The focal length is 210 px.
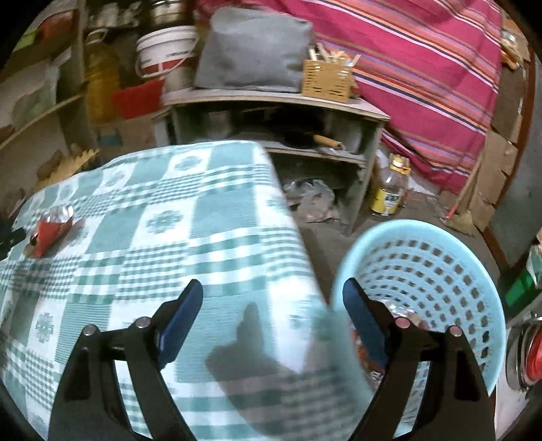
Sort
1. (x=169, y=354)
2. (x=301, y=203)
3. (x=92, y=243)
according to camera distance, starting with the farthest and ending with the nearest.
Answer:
1. (x=301, y=203)
2. (x=92, y=243)
3. (x=169, y=354)

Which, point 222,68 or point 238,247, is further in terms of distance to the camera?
point 222,68

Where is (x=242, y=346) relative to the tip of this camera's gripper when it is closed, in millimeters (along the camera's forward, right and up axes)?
(10, -24, -58)

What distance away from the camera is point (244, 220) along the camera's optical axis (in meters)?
0.241

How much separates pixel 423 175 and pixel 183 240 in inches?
54.70

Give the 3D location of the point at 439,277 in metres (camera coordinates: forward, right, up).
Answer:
(0.228, 0.251, -0.083)

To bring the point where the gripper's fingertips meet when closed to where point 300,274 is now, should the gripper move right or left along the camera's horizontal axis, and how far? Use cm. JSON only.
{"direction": "right", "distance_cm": 2.5}

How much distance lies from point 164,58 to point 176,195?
2.628ft

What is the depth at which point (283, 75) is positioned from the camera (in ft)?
1.908

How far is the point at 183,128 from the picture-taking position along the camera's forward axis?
699mm

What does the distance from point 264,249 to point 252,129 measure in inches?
30.97

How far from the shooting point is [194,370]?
0.398ft

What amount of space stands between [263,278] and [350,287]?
3.87 inches

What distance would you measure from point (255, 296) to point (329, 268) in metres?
0.679

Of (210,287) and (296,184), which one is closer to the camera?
(210,287)

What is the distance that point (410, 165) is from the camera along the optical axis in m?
1.037

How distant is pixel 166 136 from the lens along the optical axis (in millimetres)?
654

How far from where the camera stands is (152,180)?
12.32 inches

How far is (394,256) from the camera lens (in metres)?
0.247

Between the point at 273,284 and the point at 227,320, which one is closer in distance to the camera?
the point at 227,320

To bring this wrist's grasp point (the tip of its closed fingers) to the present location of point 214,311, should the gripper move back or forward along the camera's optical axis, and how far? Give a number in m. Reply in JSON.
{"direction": "forward", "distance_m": 0.032}

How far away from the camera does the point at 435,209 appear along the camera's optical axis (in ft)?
3.641

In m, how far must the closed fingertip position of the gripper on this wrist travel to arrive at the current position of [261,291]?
0.054

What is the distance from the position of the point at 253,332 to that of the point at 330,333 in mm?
60

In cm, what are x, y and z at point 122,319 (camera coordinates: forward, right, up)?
(14.3, -14.1, -9.1)

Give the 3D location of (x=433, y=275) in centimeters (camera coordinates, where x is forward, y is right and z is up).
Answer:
(23.6, 24.2, -7.9)

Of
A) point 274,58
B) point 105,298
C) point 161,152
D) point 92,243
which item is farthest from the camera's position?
point 274,58
